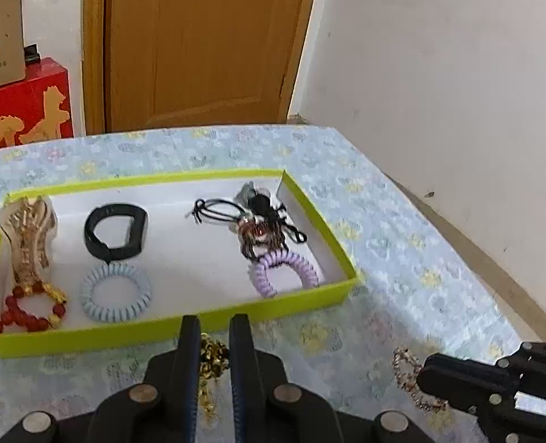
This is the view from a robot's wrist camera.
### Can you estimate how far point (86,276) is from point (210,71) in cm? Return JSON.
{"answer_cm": 104.3}

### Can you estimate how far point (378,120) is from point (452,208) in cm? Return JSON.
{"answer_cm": 45.7}

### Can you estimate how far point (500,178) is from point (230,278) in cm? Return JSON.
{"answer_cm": 118.5}

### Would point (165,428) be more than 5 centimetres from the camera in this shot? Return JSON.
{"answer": true}

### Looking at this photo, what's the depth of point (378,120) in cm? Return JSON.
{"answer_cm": 134.8}

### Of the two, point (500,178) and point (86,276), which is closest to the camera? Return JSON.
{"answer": "point (86,276)"}

